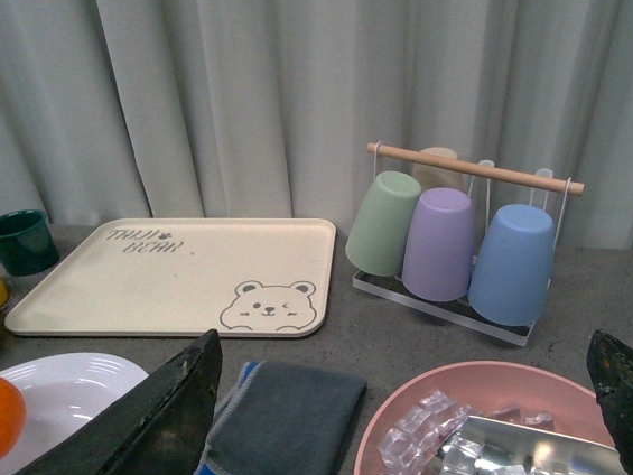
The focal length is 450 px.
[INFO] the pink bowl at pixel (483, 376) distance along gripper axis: 17.1 cm.
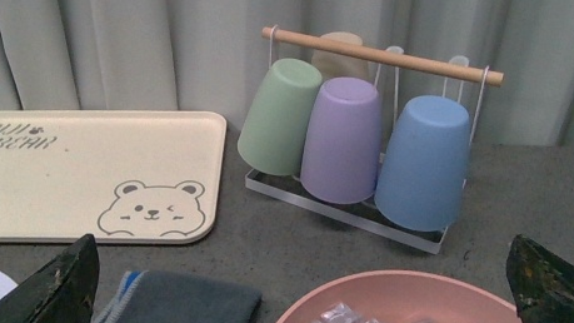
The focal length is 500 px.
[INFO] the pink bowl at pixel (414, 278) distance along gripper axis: 17.1 cm.
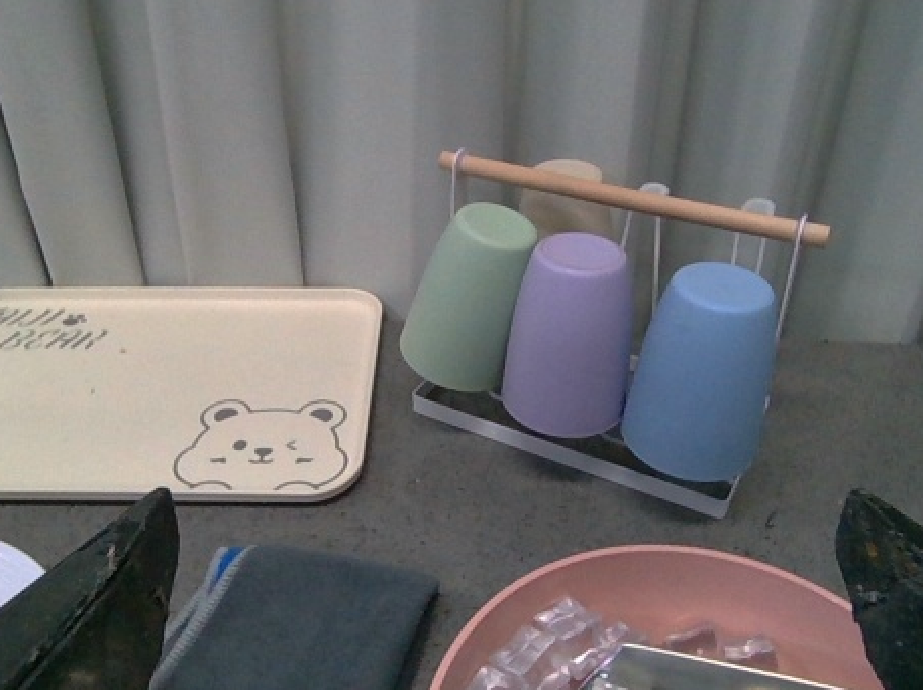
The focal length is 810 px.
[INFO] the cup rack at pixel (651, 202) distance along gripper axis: 40.8 cm.
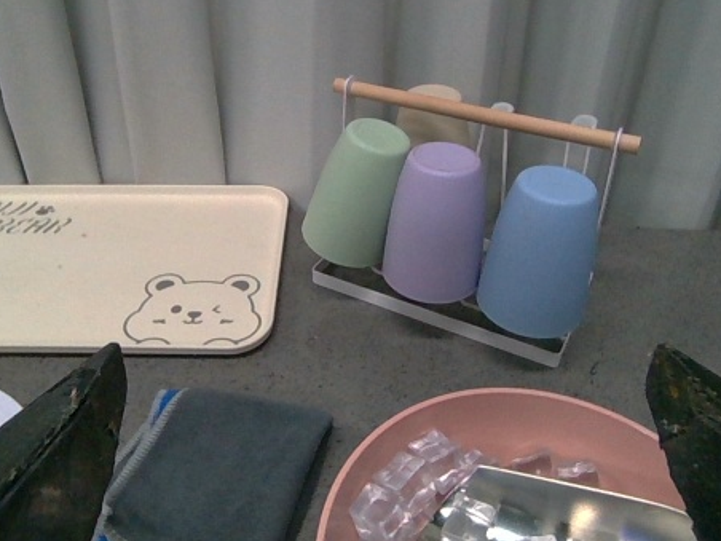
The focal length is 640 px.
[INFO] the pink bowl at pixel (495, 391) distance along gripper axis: 17.4 cm.
